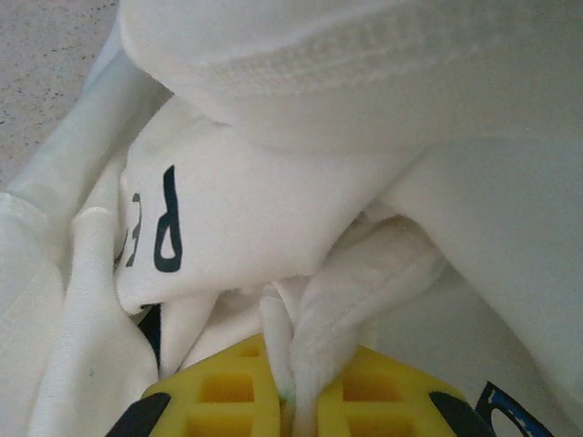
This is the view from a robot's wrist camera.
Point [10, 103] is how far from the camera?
Point [10, 103] sits about 25.1 centimeters away.
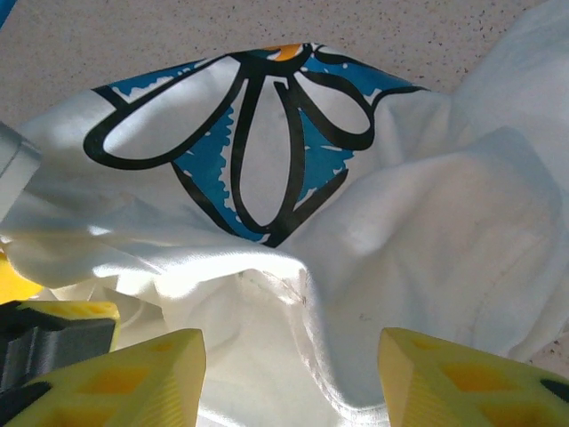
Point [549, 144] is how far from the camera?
Point [549, 144] sits about 21.2 centimeters away.
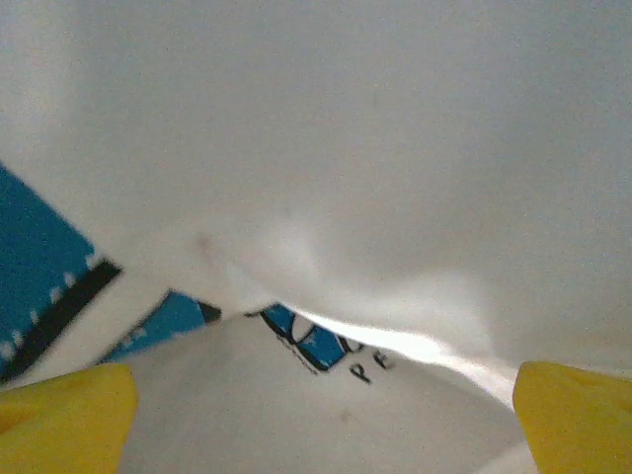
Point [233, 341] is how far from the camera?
Point [233, 341] sits about 17.8 centimeters away.
